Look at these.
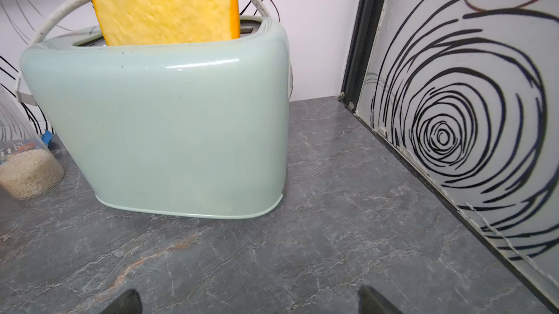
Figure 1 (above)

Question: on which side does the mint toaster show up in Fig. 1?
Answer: left

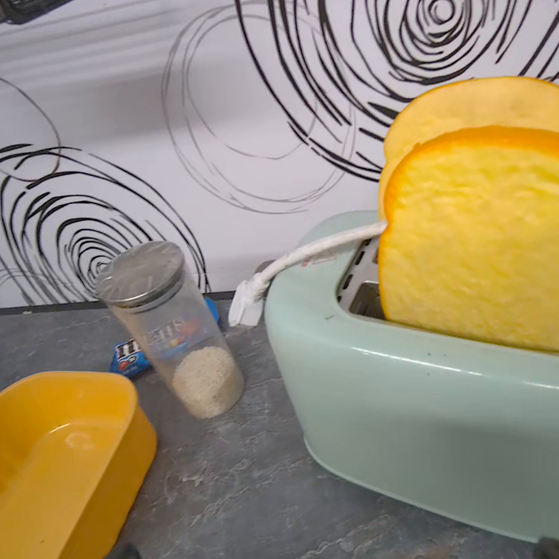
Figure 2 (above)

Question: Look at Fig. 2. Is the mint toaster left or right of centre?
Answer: right

